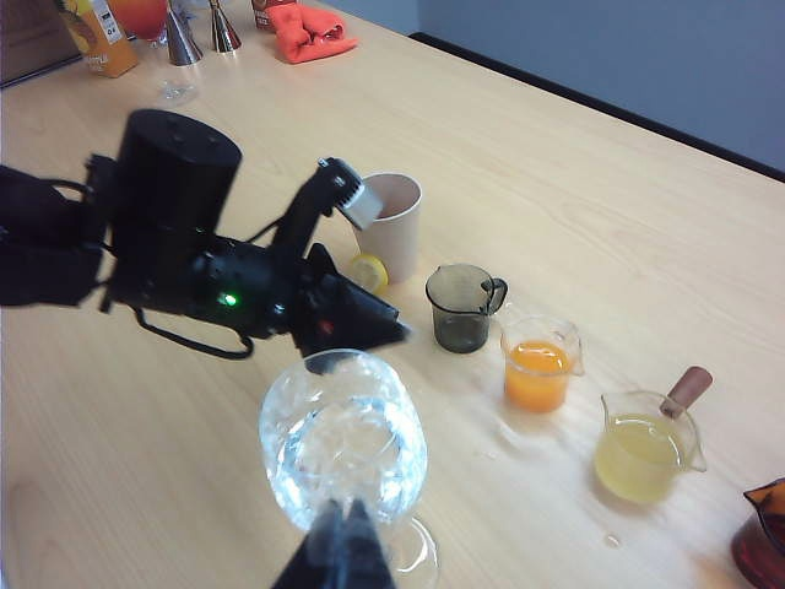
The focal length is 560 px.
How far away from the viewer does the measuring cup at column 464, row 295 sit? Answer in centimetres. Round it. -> 48 cm
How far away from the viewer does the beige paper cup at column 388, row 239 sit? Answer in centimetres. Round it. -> 51 cm
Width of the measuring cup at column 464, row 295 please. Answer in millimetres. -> 57 mm
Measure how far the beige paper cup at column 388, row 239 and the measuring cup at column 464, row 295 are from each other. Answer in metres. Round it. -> 0.09 m
